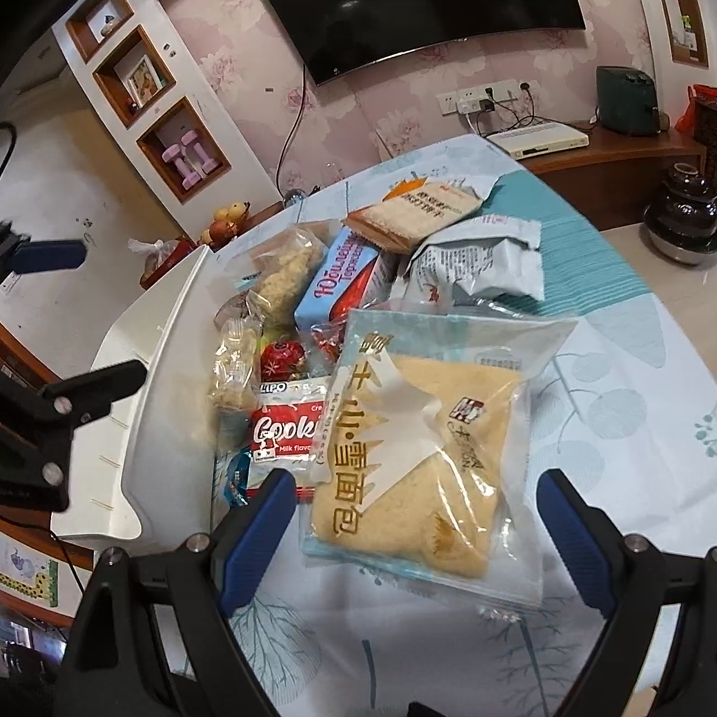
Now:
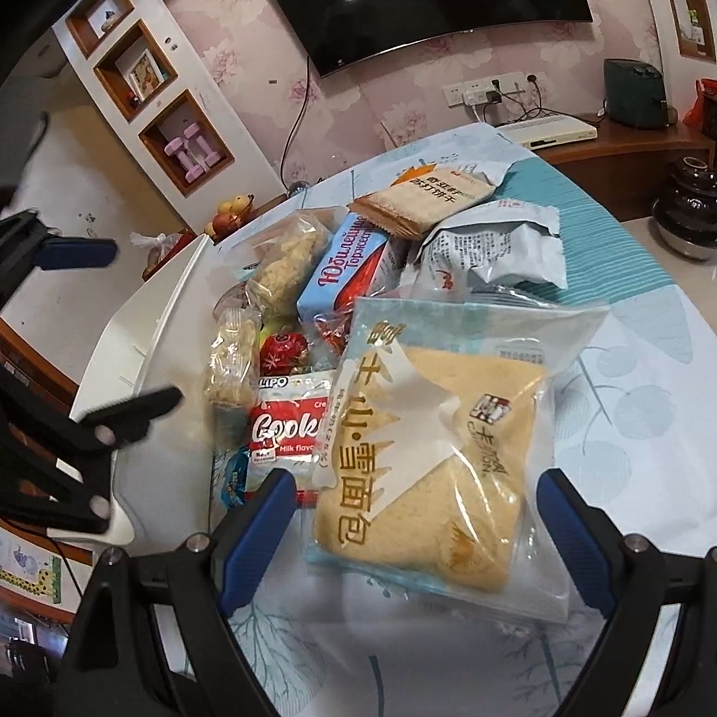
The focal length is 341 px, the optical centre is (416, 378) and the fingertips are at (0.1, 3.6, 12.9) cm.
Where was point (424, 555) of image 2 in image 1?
[411, 544]
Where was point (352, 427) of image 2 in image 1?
[345, 427]
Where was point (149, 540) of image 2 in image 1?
[154, 537]
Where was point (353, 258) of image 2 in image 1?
[347, 272]
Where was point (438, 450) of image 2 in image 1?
[423, 448]
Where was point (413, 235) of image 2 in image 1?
[403, 249]
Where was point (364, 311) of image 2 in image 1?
[357, 322]
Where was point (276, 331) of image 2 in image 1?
[274, 339]
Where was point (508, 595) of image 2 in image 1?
[487, 580]
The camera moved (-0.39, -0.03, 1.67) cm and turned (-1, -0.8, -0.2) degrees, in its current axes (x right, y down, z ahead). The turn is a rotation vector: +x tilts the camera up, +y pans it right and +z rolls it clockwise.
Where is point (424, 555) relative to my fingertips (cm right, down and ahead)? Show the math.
Same point in image 1: (411, 544)
Lens distortion: too large to triangulate
Depth ≈ 12.5 cm
Right of the camera ≈ 0.3 cm
Down from the camera ≈ 7.2 cm
Offset = (right, down, depth) - fingertips = (0.3, 7.2, 12.5) - (0.1, 3.6, 12.9) = (0.2, 3.6, -0.4) cm
Would the fingertips close on that exact spot? no
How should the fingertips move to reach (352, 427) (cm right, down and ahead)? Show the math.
Same point in image 1: (345, 427)
Lens distortion: small
Corrected for the turn = (345, 427) rotated by (1, 0.8, 0.2) degrees = (350, 421)
Disparity in y = 421 - 427 = -6 px, too small to triangulate
Depth ≈ 13.9 cm
Right of the camera = (x - centre x) · depth / focal length = (352 - 416) · 13.9 / 341 = -2.6 cm
Down from the camera = (y - centre y) · depth / focal length = (427 - 378) · 13.9 / 341 = 2.0 cm
Offset = (right, down, depth) - fingertips = (-2.6, 2.0, 13.9) - (0.1, 3.6, 12.9) = (-2.7, -1.6, 1.0) cm
Would the fingertips close on that exact spot? maybe
